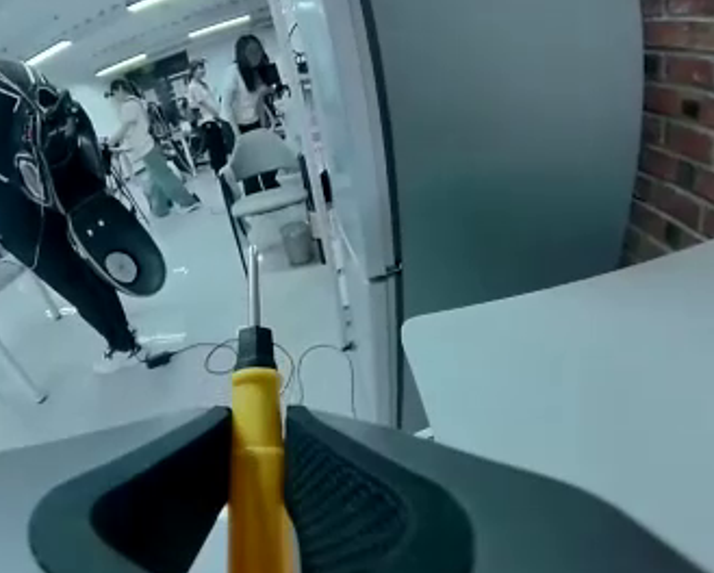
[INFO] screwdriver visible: Y
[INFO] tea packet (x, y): not found
